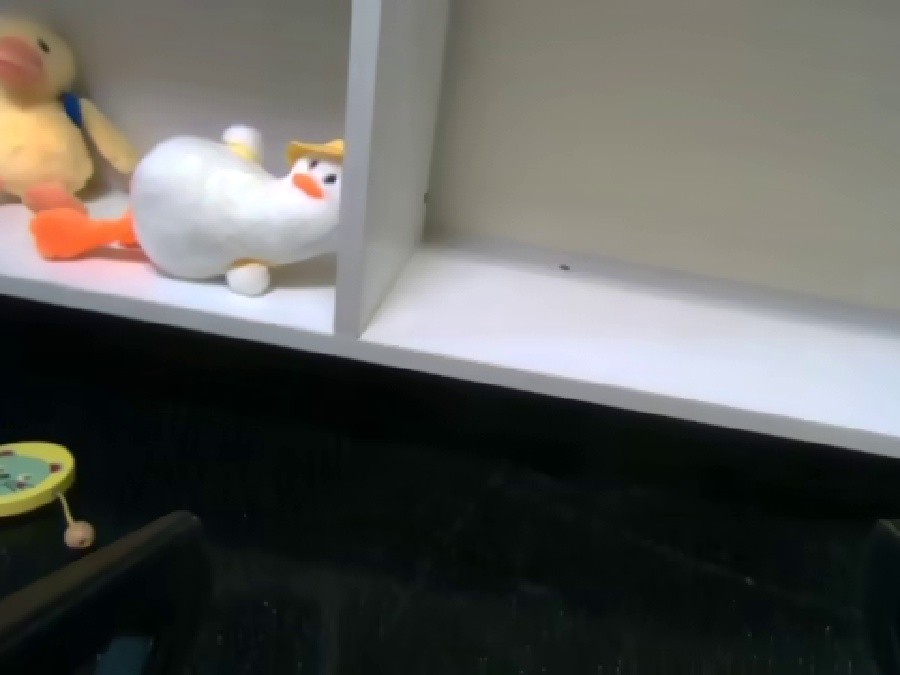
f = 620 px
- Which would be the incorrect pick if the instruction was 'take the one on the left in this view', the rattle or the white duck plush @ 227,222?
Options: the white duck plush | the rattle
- the white duck plush
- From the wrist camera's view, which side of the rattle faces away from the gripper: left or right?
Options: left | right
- left
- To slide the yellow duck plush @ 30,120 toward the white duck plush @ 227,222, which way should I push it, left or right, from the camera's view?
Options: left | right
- right
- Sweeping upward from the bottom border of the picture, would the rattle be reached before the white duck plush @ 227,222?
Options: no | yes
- yes
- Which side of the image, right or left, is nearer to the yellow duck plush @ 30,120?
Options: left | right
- left
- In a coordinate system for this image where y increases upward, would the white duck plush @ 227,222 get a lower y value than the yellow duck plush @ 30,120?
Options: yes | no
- yes
